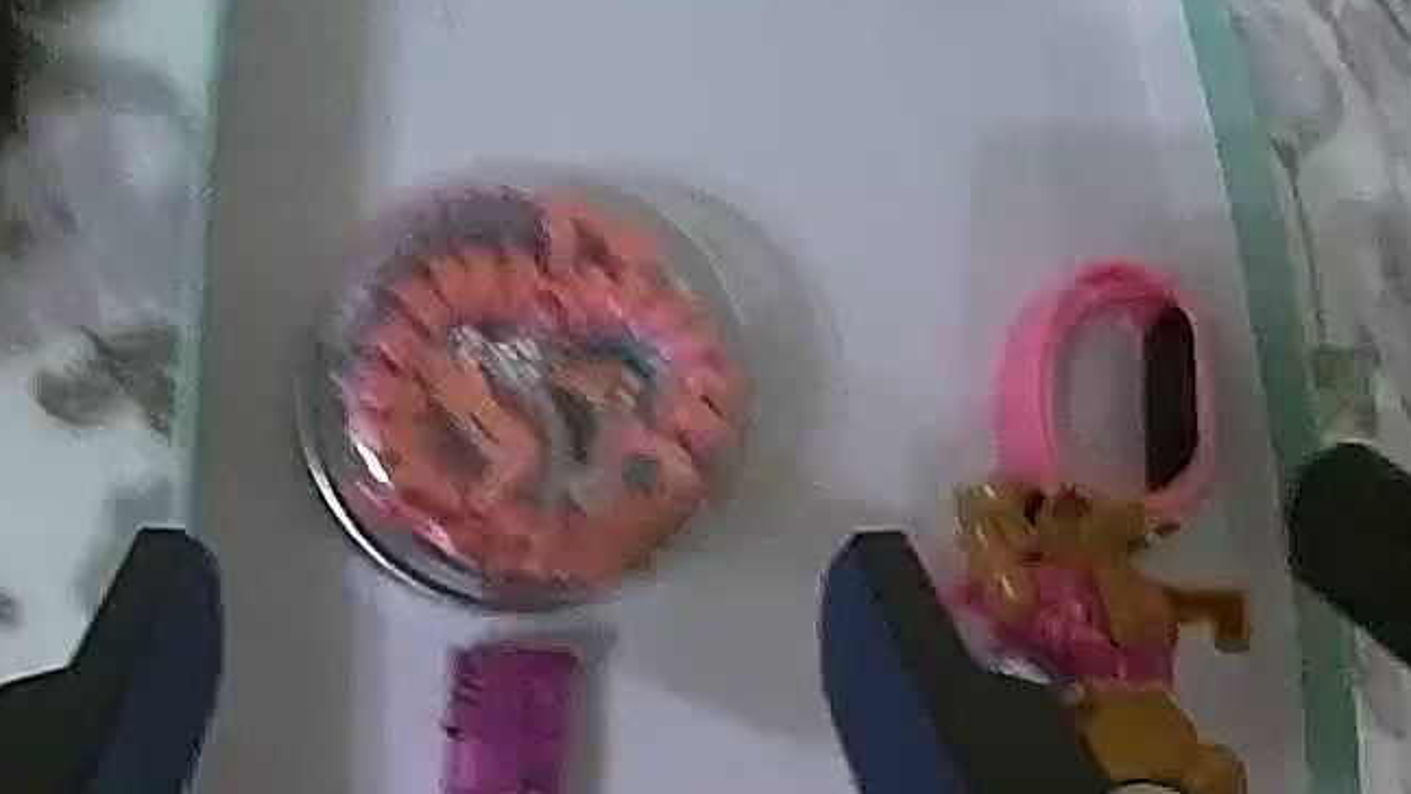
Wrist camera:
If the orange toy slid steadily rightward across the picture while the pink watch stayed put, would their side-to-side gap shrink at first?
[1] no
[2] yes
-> [2]
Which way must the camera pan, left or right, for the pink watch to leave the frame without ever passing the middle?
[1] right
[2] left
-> [2]
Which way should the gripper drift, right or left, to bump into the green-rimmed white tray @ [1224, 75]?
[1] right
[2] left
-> [1]
